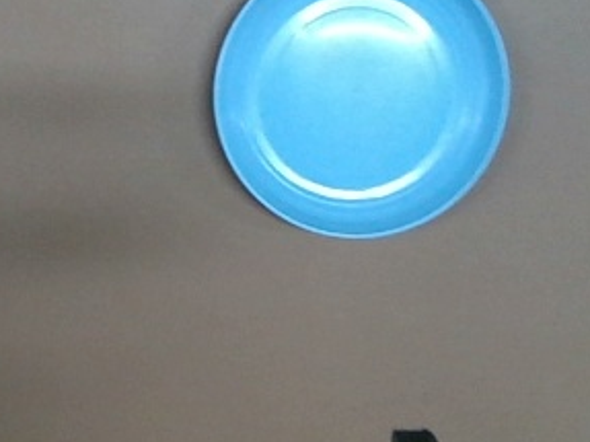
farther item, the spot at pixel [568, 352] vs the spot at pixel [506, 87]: spot at pixel [568, 352]
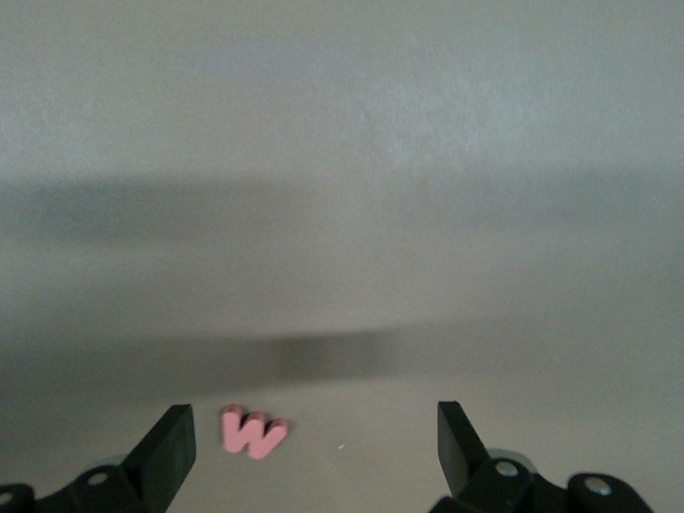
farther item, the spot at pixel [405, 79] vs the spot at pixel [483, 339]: spot at pixel [483, 339]
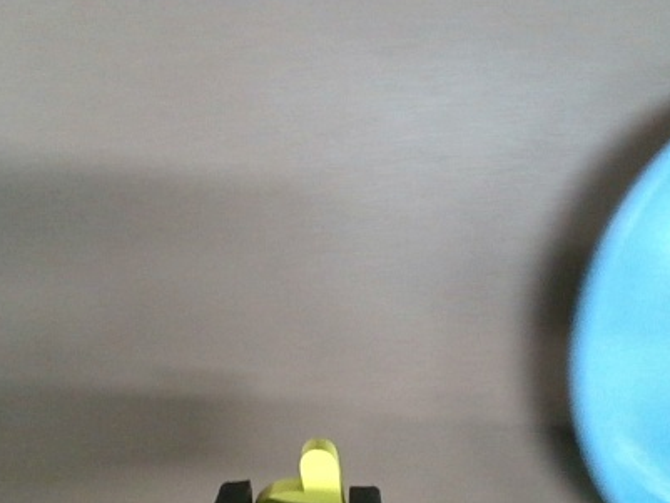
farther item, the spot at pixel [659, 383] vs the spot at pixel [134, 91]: spot at pixel [659, 383]
